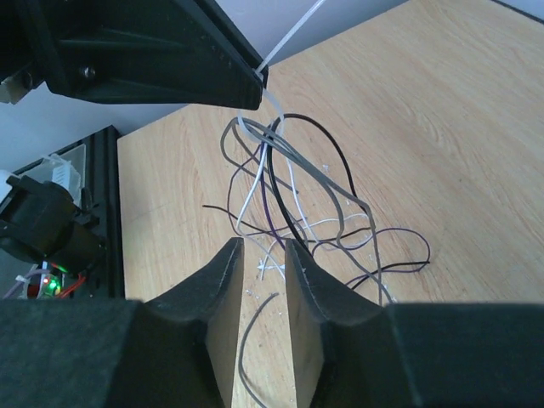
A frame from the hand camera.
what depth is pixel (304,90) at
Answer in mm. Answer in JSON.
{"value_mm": 563}
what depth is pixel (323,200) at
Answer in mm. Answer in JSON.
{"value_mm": 427}
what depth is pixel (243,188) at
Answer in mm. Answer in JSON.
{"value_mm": 477}
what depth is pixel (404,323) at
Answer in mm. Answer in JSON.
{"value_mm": 35}
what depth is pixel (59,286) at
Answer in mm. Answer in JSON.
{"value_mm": 447}
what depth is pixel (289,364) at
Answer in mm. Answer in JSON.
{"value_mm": 329}
